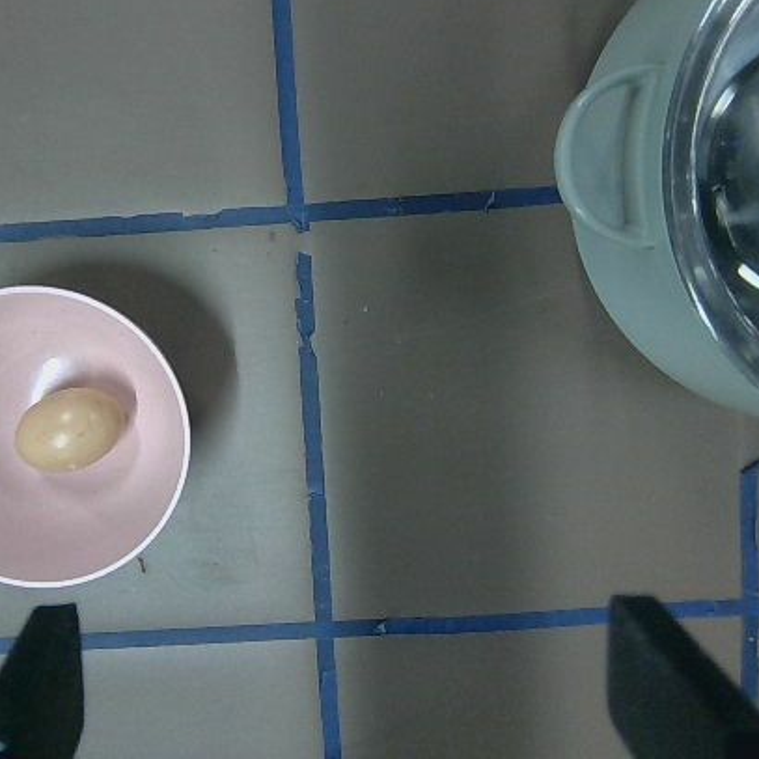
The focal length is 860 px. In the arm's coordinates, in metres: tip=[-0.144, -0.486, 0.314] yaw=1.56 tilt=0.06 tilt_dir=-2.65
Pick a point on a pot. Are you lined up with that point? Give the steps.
Pot: at (717, 282)
Where the gripper would land: (315, 381)
Offset right in the picture ≈ 0.155 m
Offset up in the picture ≈ 0.057 m
Picture right, in the arm's axes = (cos(yaw), sin(yaw)) = (cos(1.56), sin(1.56)) = (0.011, 1.000)
Picture up, in the arm's axes = (-sin(yaw), cos(yaw)) = (-1.000, 0.011)
Move = offset right × picture right + offset up × picture up = 0.155 × (0.011, 1.000) + 0.057 × (-1.000, 0.011) = (-0.055, 0.156) m
Goal = tip + move = (-0.144, -0.486) + (-0.055, 0.156) = (-0.199, -0.330) m
Length of the move = √((-0.055)² + 0.156²) = 0.165 m
Lined up (within 0.02 m)? 0.165 ≥ 0.02, so no
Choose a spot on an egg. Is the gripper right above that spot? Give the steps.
Egg: at (69, 427)
Where the gripper would land: (315, 381)
Offset right in the picture ≈ -0.127 m
Offset up in the picture ≈ -0.017 m
Picture right, in the arm's axes = (cos(yaw), sin(yaw)) = (cos(1.56), sin(1.56)) = (0.011, 1.000)
Picture up, in the arm's axes = (-sin(yaw), cos(yaw)) = (-1.000, 0.011)
Move = offset right × picture right + offset up × picture up = -0.127 × (0.011, 1.000) + (-0.017) × (-1.000, 0.011) = (0.016, -0.127) m
Goal = tip + move = (-0.144, -0.486) + (0.016, -0.127) = (-0.128, -0.613) m
Length of the move = √(0.016² + (-0.127)²) = 0.128 m
Lined up (within 0.02 m)? 0.128 ≥ 0.02, so no
